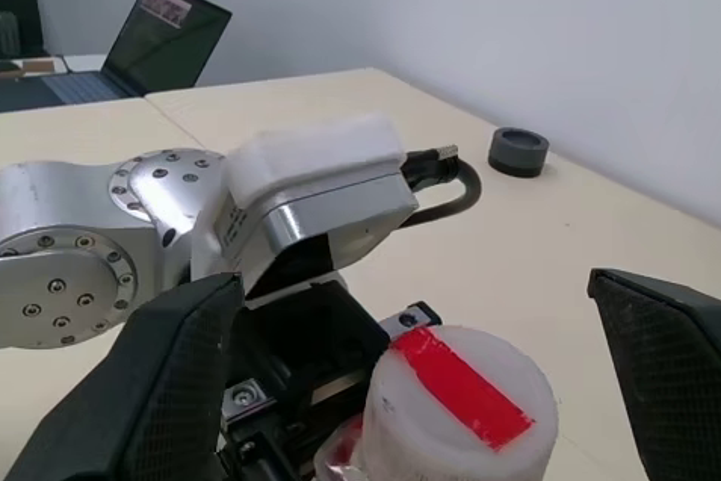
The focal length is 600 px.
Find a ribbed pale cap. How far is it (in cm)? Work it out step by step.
Location: (466, 430)
Opposite edges: (364, 410), (549, 461)
Size in pixels = sqrt((549 - 364)^2 + (461 - 410)^2) = 192 px
Physical size ≈ 3.9 cm
Depth = focal length * physical size / size in pixels = 600 * 3.9 / 192 = 12.2 cm
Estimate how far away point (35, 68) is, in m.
1.11
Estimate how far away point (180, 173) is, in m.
0.23
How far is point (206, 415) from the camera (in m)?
0.08
